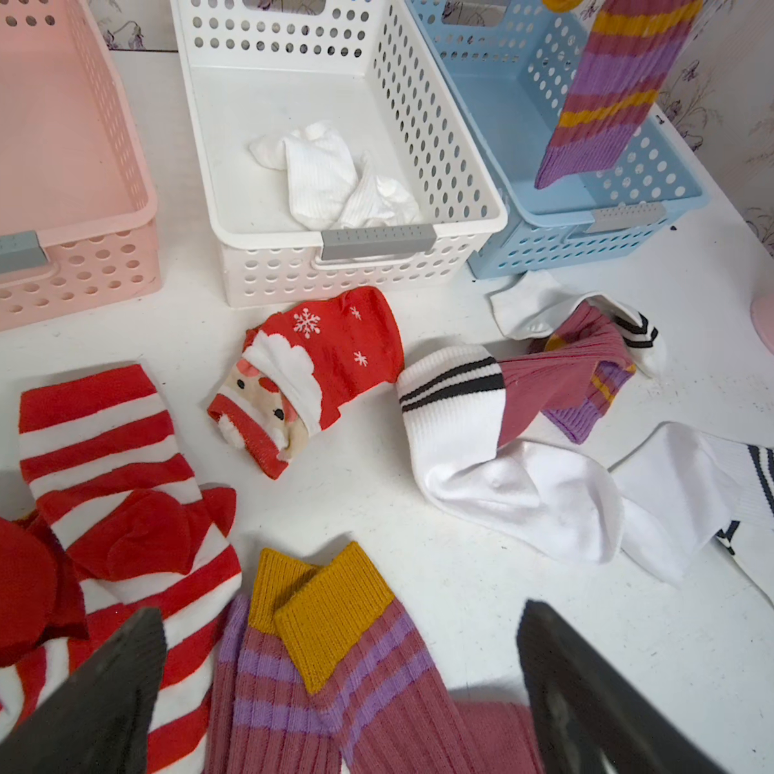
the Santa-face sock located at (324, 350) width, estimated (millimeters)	76
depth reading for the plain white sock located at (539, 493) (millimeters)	291
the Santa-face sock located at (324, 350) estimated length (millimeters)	156
